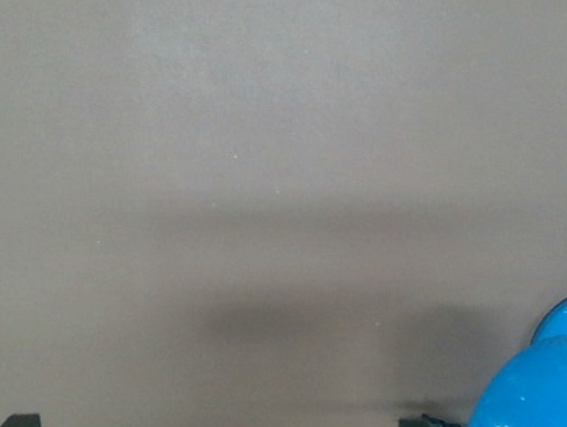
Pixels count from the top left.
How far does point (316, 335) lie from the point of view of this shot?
0.562 m.
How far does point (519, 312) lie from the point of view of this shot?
0.561 m.
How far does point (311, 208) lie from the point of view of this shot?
0.543 m.
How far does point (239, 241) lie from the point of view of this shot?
0.547 m.
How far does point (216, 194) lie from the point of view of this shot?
0.540 m.
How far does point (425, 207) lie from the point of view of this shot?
0.544 m.
